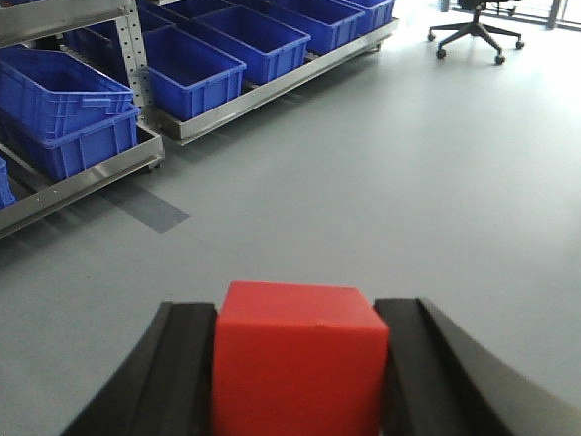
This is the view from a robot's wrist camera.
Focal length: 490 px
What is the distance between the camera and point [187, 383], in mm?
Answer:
91 millimetres.
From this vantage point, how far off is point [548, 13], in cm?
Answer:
356.3 centimetres.
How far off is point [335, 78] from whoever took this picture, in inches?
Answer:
115.6 inches.
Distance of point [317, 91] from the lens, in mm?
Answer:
2771 millimetres.
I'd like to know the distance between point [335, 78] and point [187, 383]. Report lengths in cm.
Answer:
299.1 centimetres.
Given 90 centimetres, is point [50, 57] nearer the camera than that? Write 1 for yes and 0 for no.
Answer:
0
